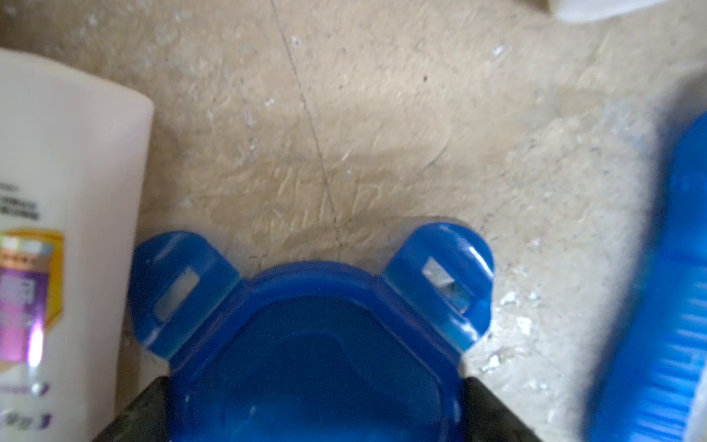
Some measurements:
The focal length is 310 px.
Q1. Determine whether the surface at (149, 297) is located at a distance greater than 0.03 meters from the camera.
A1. Yes

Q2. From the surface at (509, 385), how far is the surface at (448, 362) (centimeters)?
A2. Around 2.6 centimeters

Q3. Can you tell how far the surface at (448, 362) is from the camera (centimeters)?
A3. Around 8.2 centimeters

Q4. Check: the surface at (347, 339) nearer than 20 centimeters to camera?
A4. Yes

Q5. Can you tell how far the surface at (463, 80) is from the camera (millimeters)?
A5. Around 77 millimeters

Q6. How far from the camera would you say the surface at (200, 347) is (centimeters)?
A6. Around 7.4 centimeters

